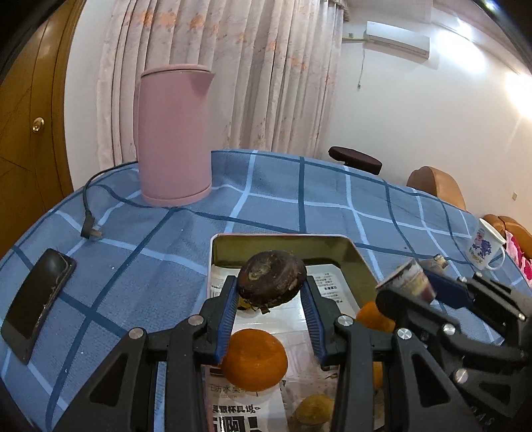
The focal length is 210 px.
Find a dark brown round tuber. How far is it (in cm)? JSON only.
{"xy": [272, 276], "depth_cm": 10.4}
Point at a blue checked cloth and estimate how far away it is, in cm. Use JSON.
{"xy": [145, 275], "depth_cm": 18.4}
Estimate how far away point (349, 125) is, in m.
2.20
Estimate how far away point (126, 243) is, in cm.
21.7
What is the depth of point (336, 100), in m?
2.12
